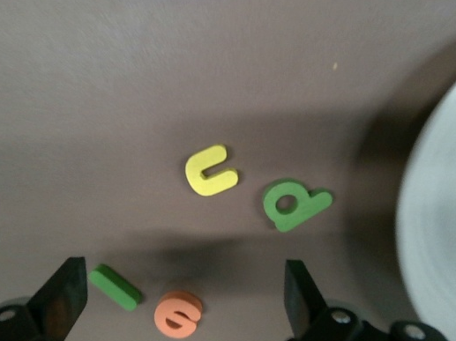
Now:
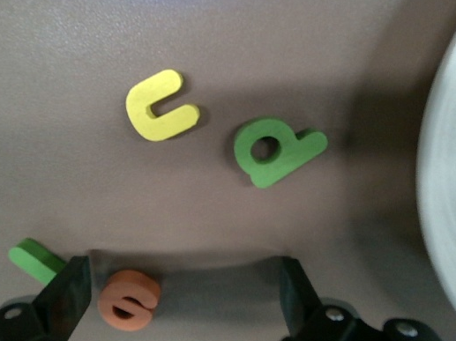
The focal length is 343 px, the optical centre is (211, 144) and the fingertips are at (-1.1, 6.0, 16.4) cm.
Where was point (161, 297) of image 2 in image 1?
[203, 312]
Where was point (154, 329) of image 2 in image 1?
[197, 337]
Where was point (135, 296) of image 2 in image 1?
[183, 311]
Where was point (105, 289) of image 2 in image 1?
[160, 305]
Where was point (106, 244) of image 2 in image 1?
[162, 269]
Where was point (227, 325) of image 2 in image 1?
[253, 334]
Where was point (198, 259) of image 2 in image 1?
[233, 283]
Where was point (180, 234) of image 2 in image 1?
[219, 264]
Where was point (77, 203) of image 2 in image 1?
[142, 238]
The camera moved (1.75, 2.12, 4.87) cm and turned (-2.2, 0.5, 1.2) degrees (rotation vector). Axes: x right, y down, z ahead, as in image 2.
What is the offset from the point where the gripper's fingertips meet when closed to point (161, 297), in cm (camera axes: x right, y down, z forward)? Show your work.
In image 1: (203, 312)
Lens distortion: small
Without the rotation = (203, 312) rotated by (2.2, -0.5, -1.2) degrees = (203, 296)
Disparity in x = 203 - 161 = 42 px
Pixels from centre = 203 - 211 = -8 px
Depth = (focal length * move right - pixels from centre * move ahead) / disparity = (343 * 1.75 - (-8) * 4.87) / 42 = (600.25 - (-38.96)) / 42 = 639.21 / 42 = 15.2 cm
Right of the camera = (x - centre x) * depth / focal length = (161 - 211) * 15.2 / 343 = -2.2 cm
Down from the camera = (y - centre y) * depth / focal length = (297 - 144) * 15.2 / 343 = 6.8 cm
Offset = (right, down, depth) - fingertips = (-2.2, 6.8, 15.2) - (-1.1, 6.0, 16.4) = (-1.1, 0.8, -1.2) cm
Between the fingers? yes
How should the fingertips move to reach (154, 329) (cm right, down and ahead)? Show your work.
In image 1: (197, 337)
Lens distortion: small
Without the rotation = (197, 337) rotated by (2.2, -0.5, -1.2) degrees = (198, 320)
Disparity in x = 198 - 154 = 44 px
Pixels from centre = 198 - 211 = -13 px
Depth = (focal length * move right - pixels from centre * move ahead) / disparity = (343 * 1.75 - (-13) * 4.87) / 44 = (600.25 - (-63.31)) / 44 = 663.56 / 44 = 15.1 cm
Right of the camera: about -2.5 cm
Down from the camera: about 8.3 cm
Offset = (right, down, depth) - fingertips = (-2.5, 8.3, 15.1) - (-1.1, 6.0, 16.4) = (-1.4, 2.3, -1.3) cm
Between the fingers? no
